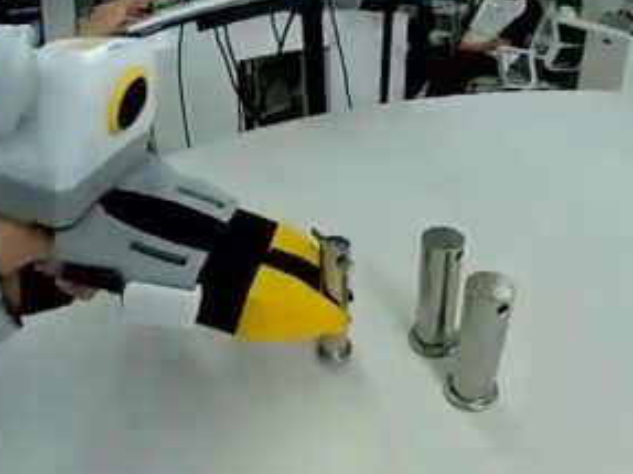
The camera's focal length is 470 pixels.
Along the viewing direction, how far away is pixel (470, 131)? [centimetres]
Around 51.2 centimetres.
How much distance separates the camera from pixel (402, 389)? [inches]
8.2 inches or so.
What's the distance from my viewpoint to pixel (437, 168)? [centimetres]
Around 42.0 centimetres.
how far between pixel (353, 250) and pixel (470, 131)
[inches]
Around 11.1 inches, point to point.
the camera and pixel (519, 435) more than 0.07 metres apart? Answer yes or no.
Yes
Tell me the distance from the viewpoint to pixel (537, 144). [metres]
Roughly 0.480 metres from the viewpoint.
